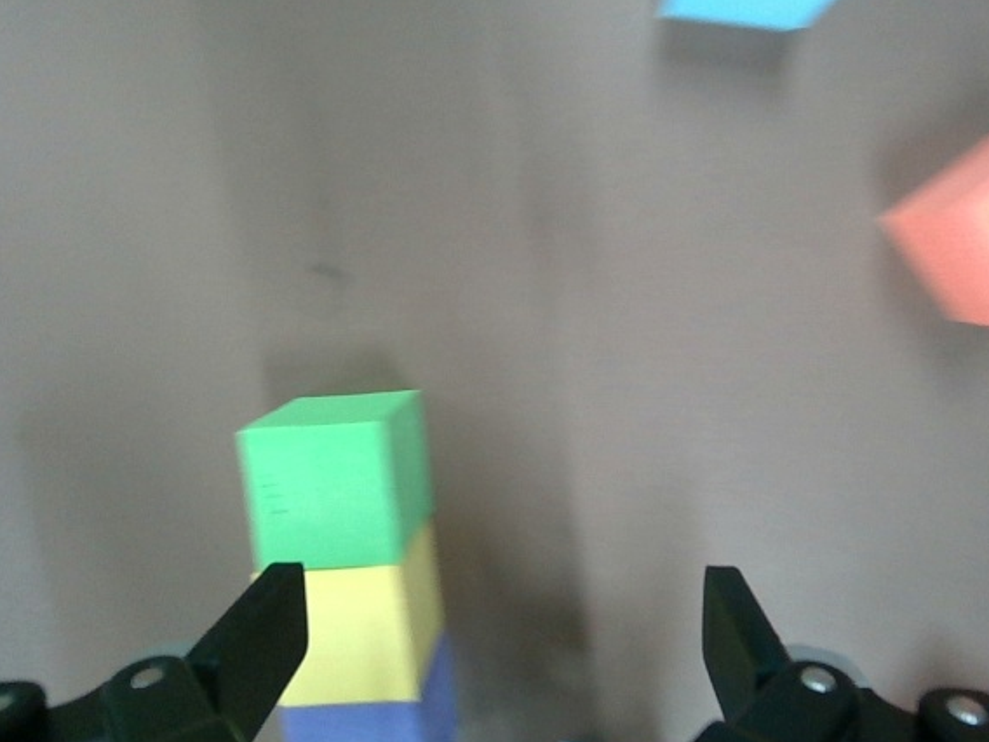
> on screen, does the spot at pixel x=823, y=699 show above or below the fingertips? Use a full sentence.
The spot at pixel x=823, y=699 appears below the fingertips in the picture.
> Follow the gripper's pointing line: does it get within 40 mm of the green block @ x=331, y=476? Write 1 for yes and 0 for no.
0
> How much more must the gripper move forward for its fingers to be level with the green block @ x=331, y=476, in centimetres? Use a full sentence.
The remaining forward travel before the fingers are even with the green block @ x=331, y=476 is 11.0 cm.
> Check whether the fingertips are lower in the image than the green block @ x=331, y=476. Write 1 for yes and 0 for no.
1.
